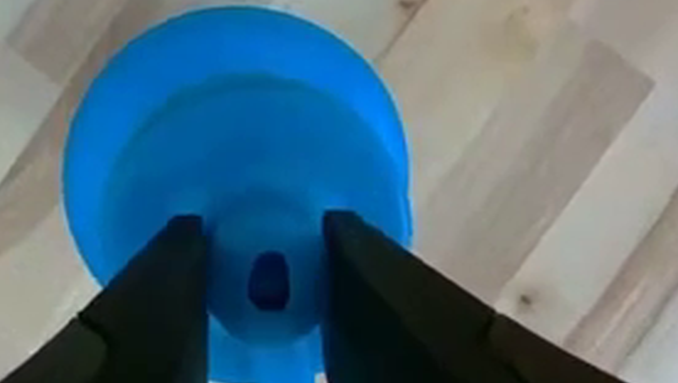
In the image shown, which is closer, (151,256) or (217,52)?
(151,256)

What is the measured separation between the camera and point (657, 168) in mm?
321

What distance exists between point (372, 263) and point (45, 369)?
0.038 metres

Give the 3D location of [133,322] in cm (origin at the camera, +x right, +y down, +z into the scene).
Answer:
(-1.9, 1.2, 7.2)

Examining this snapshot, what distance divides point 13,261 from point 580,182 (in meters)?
0.213

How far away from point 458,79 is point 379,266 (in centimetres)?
22.2

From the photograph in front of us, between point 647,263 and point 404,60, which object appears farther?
point 647,263

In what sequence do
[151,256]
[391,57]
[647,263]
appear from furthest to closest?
[647,263]
[391,57]
[151,256]

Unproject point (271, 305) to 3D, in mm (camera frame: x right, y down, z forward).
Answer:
(-9, 14, 102)

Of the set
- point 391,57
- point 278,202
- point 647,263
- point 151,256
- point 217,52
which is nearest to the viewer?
point 151,256

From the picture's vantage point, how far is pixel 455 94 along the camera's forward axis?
30.3cm

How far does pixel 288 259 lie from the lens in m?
0.103

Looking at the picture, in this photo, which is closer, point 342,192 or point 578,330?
point 342,192

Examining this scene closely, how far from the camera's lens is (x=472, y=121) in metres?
0.306

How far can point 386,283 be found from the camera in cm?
8.5

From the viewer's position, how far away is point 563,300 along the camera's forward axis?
324 millimetres

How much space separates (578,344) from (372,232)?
0.250 metres

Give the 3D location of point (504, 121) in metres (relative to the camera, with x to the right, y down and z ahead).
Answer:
(0.059, -0.027, 0.308)

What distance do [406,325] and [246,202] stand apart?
0.126 feet

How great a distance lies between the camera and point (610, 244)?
1.061ft

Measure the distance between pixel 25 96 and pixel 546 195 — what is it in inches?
7.73

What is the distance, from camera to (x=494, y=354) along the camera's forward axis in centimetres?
7.2

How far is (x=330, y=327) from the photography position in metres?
0.100
